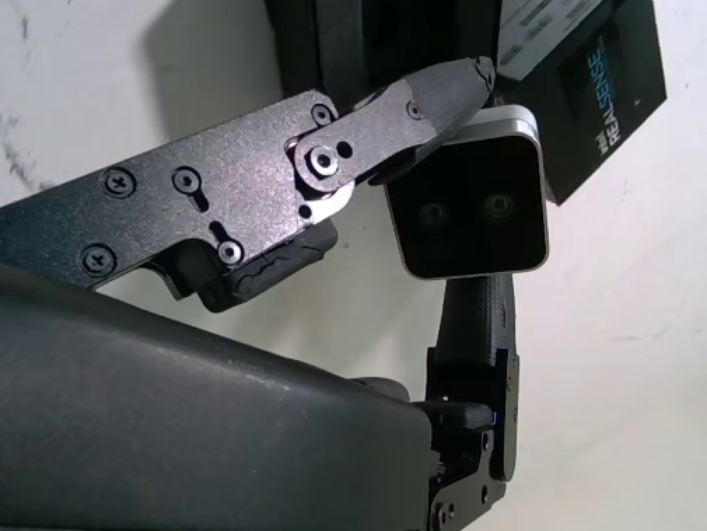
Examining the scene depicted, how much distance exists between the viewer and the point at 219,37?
22.1 centimetres

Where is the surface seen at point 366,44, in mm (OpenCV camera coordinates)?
(5, -84, 210)

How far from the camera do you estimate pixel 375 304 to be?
346 millimetres

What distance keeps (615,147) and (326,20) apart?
7.82 inches

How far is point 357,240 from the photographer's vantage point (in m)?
0.311

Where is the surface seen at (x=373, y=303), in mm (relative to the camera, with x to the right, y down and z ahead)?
(13, 24, 343)

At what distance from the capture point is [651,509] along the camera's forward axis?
965 mm

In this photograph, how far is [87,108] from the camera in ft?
0.697

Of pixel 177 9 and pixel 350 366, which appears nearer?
pixel 177 9

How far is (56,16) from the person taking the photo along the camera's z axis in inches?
7.63

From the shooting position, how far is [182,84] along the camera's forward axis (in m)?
0.224

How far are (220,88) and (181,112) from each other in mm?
19

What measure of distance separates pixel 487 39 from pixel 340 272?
14.7cm

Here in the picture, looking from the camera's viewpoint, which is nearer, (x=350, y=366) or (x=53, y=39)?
(x=53, y=39)

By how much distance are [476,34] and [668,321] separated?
0.486 m

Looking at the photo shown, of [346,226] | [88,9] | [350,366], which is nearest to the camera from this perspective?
[88,9]

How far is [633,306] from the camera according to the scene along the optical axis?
51.9 cm

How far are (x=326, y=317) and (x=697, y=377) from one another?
0.642 metres

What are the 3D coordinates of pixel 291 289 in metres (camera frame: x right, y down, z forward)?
(-0.033, 0.013, 0.305)

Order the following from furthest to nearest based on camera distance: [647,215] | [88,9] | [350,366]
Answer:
[647,215] → [350,366] → [88,9]

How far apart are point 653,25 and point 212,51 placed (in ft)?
0.718

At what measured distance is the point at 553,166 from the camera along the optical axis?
29.5 cm
